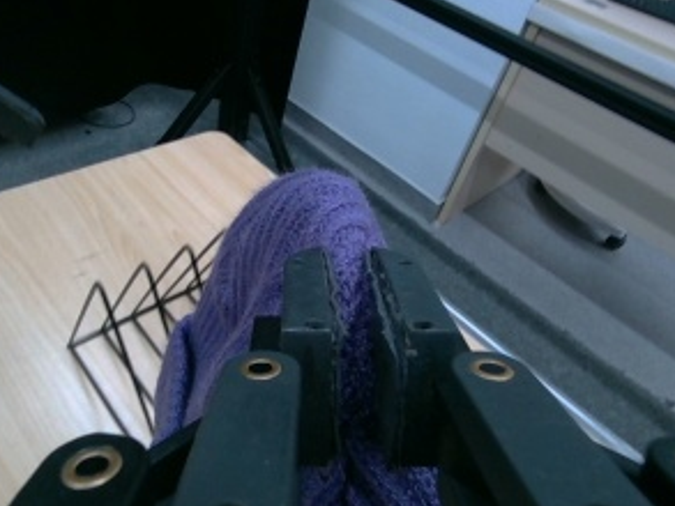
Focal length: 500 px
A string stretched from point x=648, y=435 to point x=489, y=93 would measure 0.97 m.
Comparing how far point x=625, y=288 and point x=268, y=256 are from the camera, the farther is point x=625, y=288.
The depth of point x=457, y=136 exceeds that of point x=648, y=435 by 0.24 m.
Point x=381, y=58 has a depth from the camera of 1.58 m.
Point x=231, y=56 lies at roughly 1.53 m from the camera.
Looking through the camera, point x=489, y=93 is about 1.40 m away.
